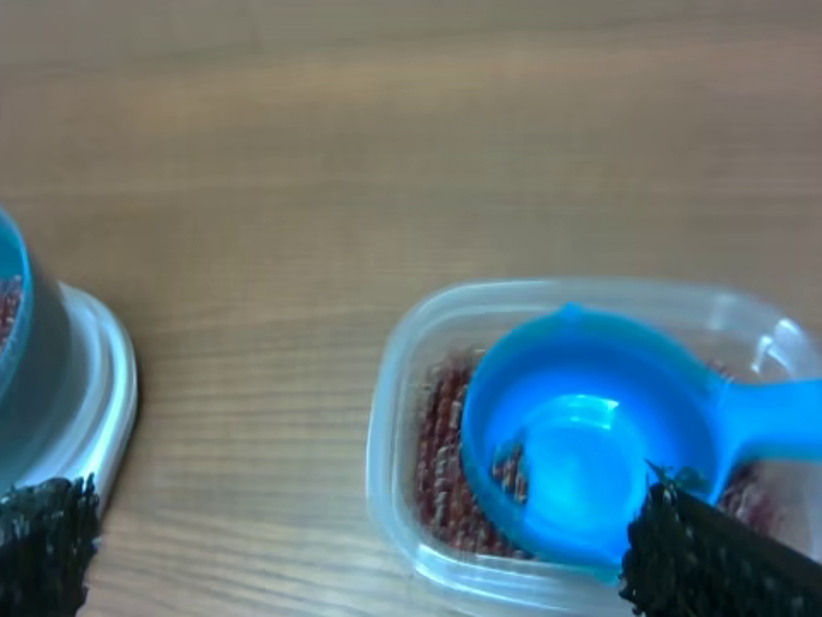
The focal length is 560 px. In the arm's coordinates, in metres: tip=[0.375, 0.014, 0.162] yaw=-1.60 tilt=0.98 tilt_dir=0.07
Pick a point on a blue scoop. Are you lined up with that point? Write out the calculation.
Blue scoop: pixel (581, 449)
Spot straight below the gripper: (415, 573)
Offset right in the picture ≈ 0.065 m
Offset up in the picture ≈ 0.046 m
Picture right, in the arm's axes = (cos(yaw), sin(yaw)) = (cos(-1.60), sin(-1.60)) = (-0.029, -1.000)
Picture up, in the arm's axes = (-sin(yaw), cos(yaw)) = (1.000, -0.029)
Move = offset right × picture right + offset up × picture up = 0.065 × (-0.029, -1.000) + 0.046 × (1.000, -0.029) = (0.044, -0.066) m
Target = tip + move = (0.375, 0.014) + (0.044, -0.066) = (0.419, -0.052) m
Length of the move = √(0.044² + (-0.066)²) = 0.079 m
Lined up (within 0.02 m)? 0.079 ≥ 0.02, so no
